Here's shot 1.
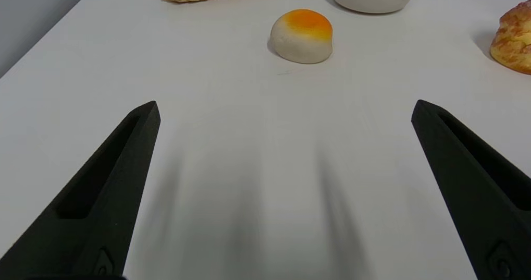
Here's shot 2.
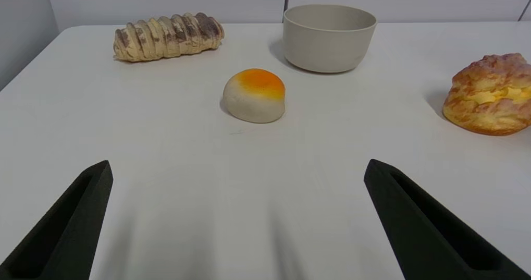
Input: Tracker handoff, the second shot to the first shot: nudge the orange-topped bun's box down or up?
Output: up
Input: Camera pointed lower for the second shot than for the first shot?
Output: no
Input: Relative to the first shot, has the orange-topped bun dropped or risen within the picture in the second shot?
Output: dropped
